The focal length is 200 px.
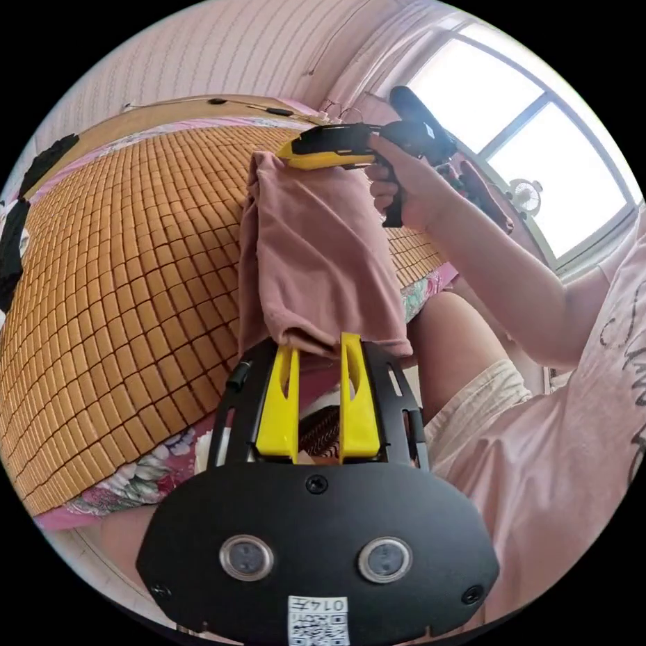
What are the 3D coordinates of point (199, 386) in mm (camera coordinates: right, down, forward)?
(-127, 64, 171)

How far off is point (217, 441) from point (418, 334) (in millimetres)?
439

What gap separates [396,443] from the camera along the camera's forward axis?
0.059 m

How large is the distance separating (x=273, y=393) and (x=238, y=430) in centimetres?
2.1

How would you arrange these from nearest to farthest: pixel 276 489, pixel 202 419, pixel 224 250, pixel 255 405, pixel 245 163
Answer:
1. pixel 276 489
2. pixel 255 405
3. pixel 202 419
4. pixel 224 250
5. pixel 245 163

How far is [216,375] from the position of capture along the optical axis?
182 millimetres

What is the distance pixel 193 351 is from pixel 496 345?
1.577 ft

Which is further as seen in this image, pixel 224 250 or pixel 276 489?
pixel 224 250

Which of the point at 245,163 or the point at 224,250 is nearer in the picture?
the point at 224,250

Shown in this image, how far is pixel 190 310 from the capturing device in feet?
0.639

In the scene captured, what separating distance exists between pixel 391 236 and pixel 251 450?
19.58 inches

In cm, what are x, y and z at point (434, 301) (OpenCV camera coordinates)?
(26.9, -5.4, 42.6)

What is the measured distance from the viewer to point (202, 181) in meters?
0.279

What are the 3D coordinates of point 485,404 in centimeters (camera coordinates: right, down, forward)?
(23.3, 11.4, 20.8)

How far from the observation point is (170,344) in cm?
17.2

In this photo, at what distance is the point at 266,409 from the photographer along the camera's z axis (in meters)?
0.072

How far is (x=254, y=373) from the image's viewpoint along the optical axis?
87mm

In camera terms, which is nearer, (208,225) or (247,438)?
(247,438)

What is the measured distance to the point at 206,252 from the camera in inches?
9.04

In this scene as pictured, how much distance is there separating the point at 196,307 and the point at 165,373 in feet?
0.265

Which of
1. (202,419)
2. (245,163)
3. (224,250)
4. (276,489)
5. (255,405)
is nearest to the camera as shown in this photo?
(276,489)

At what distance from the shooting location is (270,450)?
5.8 centimetres

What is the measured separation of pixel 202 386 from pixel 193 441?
0.192ft
